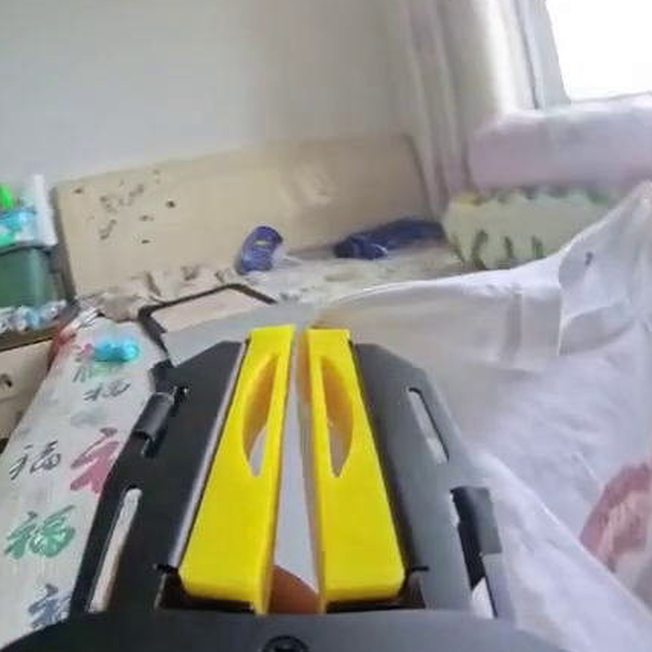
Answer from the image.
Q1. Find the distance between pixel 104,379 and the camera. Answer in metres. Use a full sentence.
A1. Pixel 104,379 has a depth from the camera of 1.25 metres.

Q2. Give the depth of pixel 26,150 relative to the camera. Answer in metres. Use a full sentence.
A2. The distance between the lens and pixel 26,150 is 2.25 metres.

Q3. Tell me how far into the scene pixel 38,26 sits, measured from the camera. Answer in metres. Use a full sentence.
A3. Pixel 38,26 appears at a camera distance of 2.05 metres.

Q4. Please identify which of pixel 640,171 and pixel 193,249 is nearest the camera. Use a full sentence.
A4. In the depth comparison of pixel 640,171 and pixel 193,249, the closer one is pixel 640,171.

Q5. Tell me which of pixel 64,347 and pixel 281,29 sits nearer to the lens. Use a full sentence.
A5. Between pixel 64,347 and pixel 281,29, the one more in the foreground is pixel 64,347.

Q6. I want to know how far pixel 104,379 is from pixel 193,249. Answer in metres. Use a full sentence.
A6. In the real scene, pixel 104,379 and pixel 193,249 are separated by 1.69 metres, point to point.

